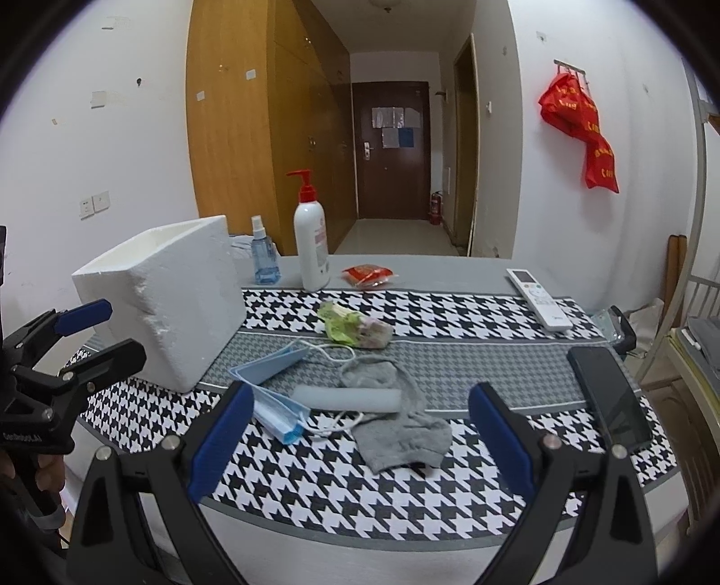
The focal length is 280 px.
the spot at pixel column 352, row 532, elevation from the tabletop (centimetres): 0.0
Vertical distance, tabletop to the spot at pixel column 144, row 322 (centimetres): 10.4
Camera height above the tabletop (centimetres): 21.4
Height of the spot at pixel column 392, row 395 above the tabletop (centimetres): 2.7
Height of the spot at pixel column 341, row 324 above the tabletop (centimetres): 2.7
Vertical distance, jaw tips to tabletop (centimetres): 11.6
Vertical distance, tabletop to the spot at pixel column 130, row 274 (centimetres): 15.5
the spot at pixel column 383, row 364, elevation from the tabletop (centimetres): 1.8
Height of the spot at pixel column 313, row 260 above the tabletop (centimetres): 5.8
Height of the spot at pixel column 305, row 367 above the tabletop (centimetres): 0.0
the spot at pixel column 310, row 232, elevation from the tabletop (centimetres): 10.5
